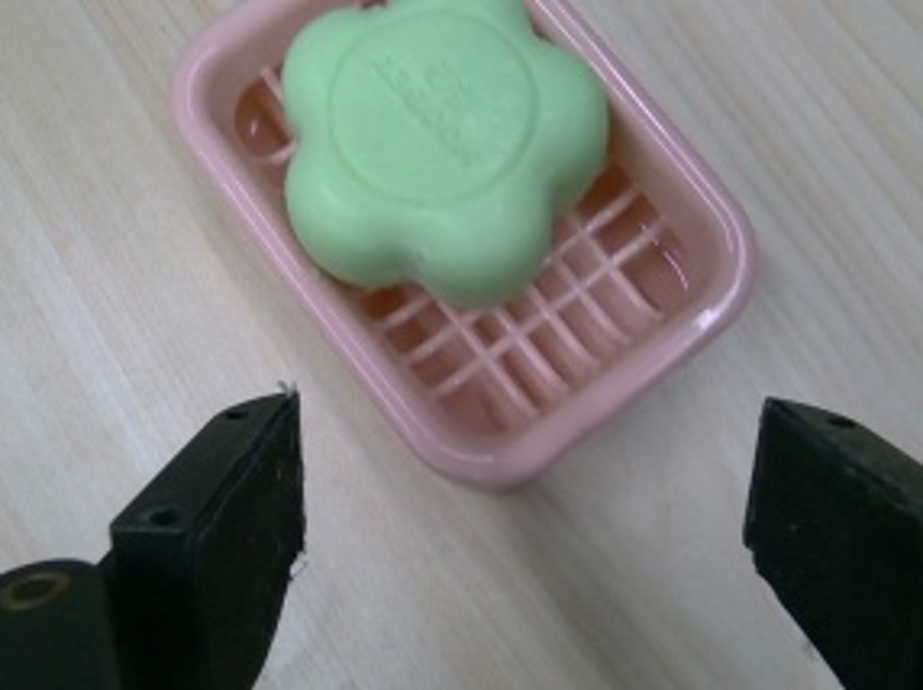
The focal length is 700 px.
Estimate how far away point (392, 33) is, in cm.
13.2
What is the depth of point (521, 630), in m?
0.17
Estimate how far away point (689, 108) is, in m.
0.18
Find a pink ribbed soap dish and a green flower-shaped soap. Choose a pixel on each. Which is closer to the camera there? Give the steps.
Pink ribbed soap dish: pixel (495, 382), depth: about 16.1 cm
Green flower-shaped soap: pixel (446, 111), depth: about 12.9 cm
Comparison: 12.9 < 16.1
Closer to the camera: green flower-shaped soap
